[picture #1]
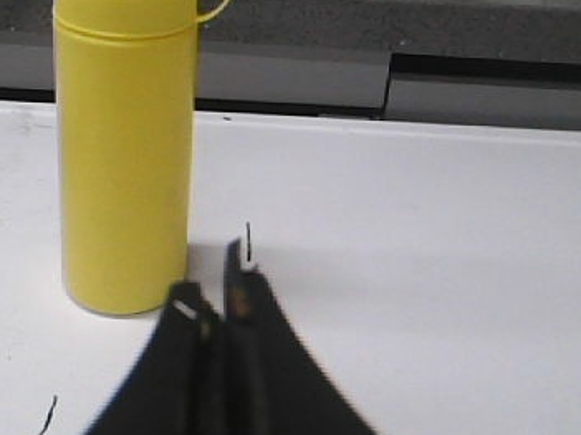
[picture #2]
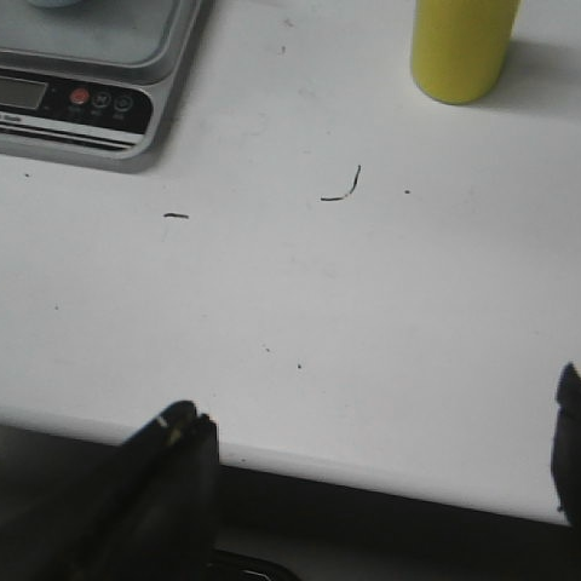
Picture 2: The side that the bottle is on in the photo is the right.
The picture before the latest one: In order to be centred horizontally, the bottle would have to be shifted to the right.
